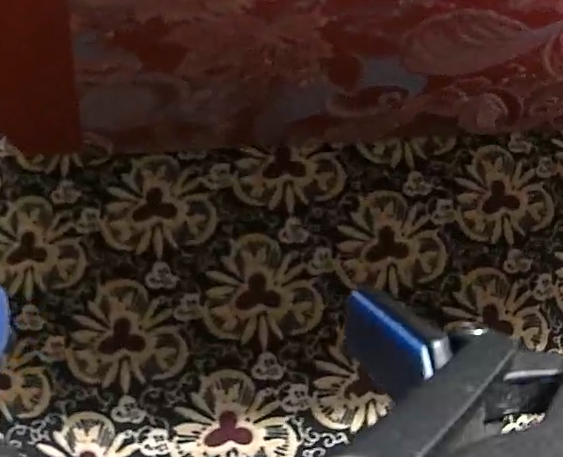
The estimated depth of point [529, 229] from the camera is 22.5 cm.
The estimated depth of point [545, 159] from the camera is 23.4 cm.
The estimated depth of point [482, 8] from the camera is 14.6 cm.
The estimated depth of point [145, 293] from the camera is 21.2 cm.
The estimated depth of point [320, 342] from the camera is 21.2 cm.
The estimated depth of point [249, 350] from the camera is 20.9 cm.
